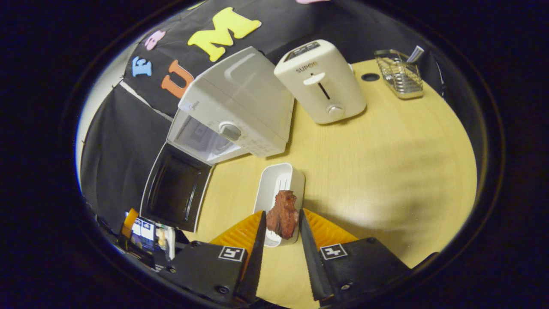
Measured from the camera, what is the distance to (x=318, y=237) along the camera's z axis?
0.09 meters

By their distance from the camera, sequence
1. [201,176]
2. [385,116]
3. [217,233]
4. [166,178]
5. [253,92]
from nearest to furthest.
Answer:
[385,116] → [253,92] → [217,233] → [166,178] → [201,176]

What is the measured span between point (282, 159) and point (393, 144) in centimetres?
22.9

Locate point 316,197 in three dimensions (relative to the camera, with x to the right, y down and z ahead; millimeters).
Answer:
(63, 70, 207)

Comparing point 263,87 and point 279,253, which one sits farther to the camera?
point 263,87

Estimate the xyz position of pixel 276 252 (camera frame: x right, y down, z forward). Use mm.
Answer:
(-1, 188, 187)

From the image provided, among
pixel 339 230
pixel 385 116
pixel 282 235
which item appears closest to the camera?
pixel 339 230

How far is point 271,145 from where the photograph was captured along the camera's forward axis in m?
0.28

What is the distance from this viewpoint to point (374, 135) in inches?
7.30

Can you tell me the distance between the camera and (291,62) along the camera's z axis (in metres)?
0.17

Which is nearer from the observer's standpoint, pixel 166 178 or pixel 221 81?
pixel 221 81

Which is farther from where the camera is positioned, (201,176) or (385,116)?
(201,176)

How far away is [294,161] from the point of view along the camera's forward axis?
0.925ft

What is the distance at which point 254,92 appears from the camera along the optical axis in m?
0.24

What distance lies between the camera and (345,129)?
232 mm

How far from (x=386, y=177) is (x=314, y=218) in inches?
4.76

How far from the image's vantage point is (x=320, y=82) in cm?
17.8

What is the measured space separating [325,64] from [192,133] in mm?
549

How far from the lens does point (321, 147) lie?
252 millimetres

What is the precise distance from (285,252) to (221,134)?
0.26m

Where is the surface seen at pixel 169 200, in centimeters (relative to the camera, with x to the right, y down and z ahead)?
(-40.9, 18.0, 37.6)

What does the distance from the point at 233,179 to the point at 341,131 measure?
0.33m

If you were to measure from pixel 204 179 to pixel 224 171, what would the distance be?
12.2cm
